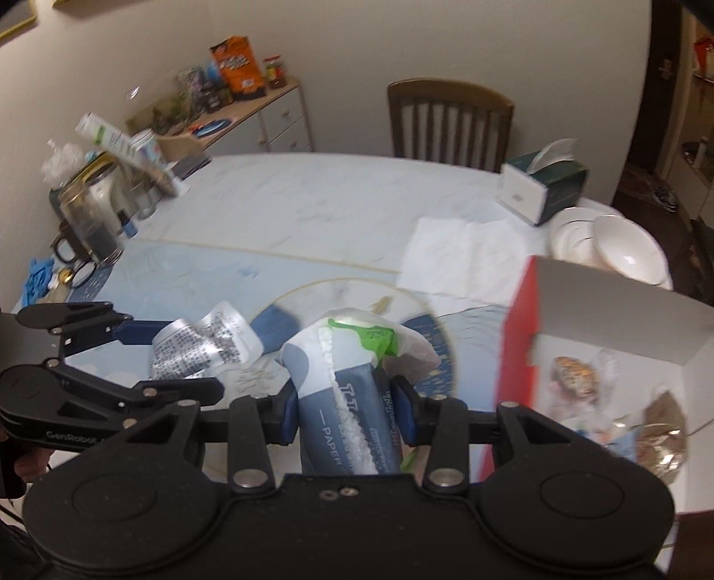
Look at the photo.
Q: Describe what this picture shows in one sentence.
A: A black gripper holds a blue and white paper pack over a cluttered dining table, with an open box on the right and another gripper holding a silvery packet on the left.
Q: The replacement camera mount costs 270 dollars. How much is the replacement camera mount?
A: The replacement camera mount costs 270 dollars.
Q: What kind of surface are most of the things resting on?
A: A pale, marble-patterned dining table
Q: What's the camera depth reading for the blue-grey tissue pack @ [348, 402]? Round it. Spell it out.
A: Ten centimetres.
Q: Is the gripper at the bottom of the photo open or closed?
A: It is partly closed, with its jaws around a blue and white pack.
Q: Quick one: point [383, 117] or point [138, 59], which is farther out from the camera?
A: Point [383, 117].
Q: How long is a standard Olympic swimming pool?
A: 50 metres
